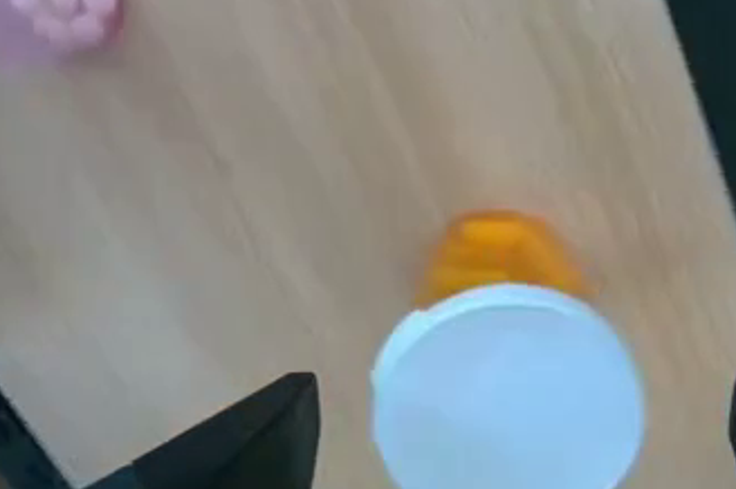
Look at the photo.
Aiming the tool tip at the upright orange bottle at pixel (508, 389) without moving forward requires 0.3 centimeters left and 0.3 centimeters up.
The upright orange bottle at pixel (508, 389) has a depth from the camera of 10.8 centimeters.
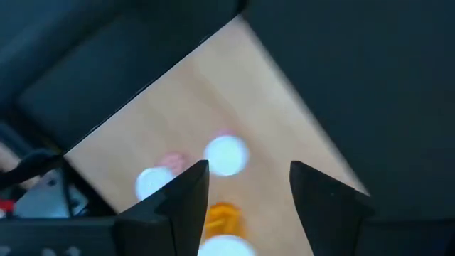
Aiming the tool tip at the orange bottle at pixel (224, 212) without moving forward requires 1.5 centimeters left and 9.1 centimeters down.
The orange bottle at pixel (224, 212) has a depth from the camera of 21.5 centimeters.
